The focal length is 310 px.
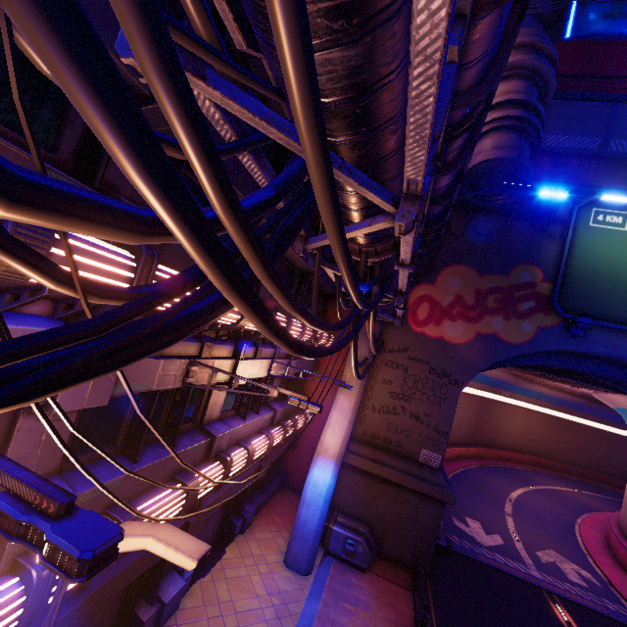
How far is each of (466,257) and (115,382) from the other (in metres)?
16.0

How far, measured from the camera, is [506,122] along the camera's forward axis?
12633mm

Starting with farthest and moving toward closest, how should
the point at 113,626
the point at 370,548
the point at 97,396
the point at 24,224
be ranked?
1. the point at 370,548
2. the point at 113,626
3. the point at 97,396
4. the point at 24,224

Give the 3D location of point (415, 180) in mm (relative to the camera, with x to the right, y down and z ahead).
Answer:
(1019, -1322, 3121)

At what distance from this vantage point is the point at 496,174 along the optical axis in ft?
42.1

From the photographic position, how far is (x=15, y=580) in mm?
4227

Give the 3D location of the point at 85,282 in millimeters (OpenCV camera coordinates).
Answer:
(-1254, -170, 1726)

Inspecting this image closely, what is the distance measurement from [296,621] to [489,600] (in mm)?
9788

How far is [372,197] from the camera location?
3.27 metres

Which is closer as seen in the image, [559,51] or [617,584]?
[617,584]

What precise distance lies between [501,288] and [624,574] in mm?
21145

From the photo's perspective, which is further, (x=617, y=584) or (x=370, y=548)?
(x=617, y=584)

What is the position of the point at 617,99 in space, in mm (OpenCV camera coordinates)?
(16601, -11682, 17109)

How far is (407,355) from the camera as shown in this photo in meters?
16.1

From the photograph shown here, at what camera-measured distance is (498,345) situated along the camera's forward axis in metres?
15.1

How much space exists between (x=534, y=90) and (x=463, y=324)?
35.1ft

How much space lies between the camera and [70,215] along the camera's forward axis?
1268mm

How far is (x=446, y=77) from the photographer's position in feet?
11.7

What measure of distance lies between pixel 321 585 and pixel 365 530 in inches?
114

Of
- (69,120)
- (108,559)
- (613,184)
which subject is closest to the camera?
(108,559)

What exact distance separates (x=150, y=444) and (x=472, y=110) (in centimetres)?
977

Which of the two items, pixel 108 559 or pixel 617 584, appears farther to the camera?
pixel 617 584

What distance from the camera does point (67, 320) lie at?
15.5 ft
